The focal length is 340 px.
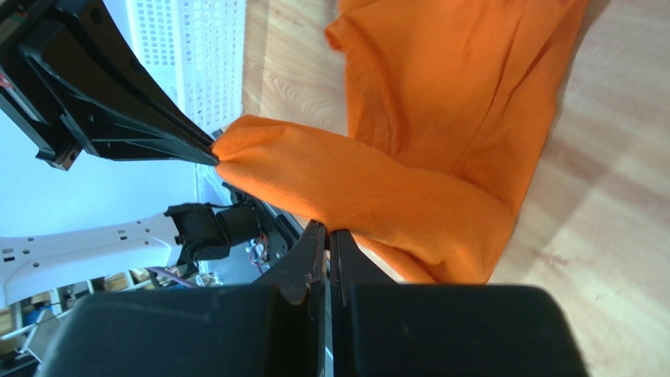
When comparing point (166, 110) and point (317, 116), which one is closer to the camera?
point (166, 110)

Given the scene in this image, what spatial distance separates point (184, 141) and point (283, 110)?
0.749ft

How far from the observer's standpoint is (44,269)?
14.17 inches

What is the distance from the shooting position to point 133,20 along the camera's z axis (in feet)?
1.81

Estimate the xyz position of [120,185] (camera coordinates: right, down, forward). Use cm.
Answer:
(-45.8, -0.5, 73.0)

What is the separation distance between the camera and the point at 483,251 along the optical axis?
206mm

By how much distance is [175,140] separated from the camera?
229mm

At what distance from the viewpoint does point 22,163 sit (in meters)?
0.59

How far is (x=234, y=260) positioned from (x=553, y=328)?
715 mm

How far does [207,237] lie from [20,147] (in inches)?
15.70

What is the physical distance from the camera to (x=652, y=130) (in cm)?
17.0

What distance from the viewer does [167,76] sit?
2.063ft

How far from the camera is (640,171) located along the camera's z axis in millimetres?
177

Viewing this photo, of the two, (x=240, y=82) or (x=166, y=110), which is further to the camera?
(x=240, y=82)

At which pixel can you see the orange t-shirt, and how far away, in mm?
[441,118], 258 mm

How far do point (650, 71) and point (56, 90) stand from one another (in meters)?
0.30

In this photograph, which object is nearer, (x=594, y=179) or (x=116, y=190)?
(x=594, y=179)

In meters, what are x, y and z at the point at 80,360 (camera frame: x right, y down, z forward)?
(-0.023, 0.016, 0.031)
